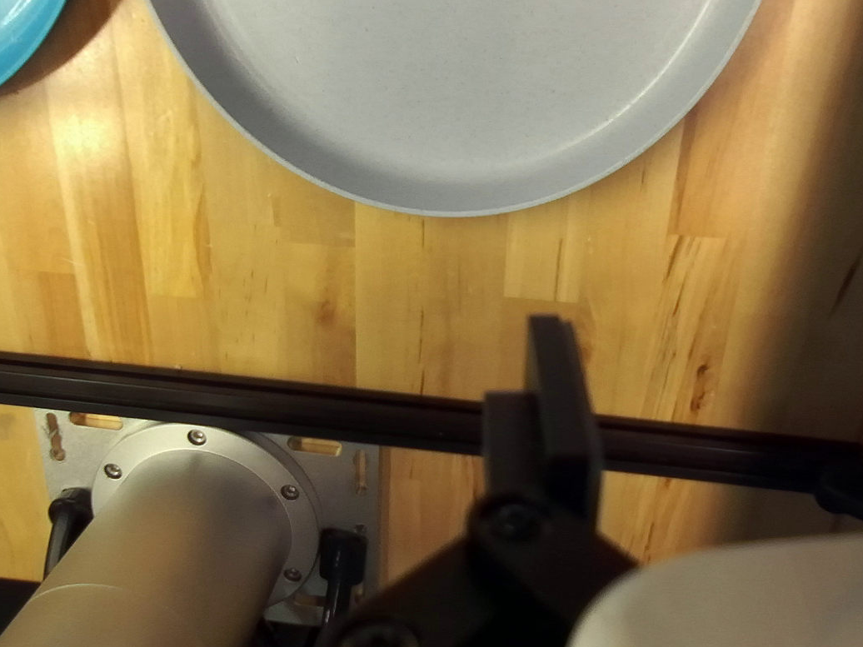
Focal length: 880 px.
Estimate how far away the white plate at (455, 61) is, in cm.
35.2
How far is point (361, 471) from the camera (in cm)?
46.5
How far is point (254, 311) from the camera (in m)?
0.43
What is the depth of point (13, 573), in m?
0.53
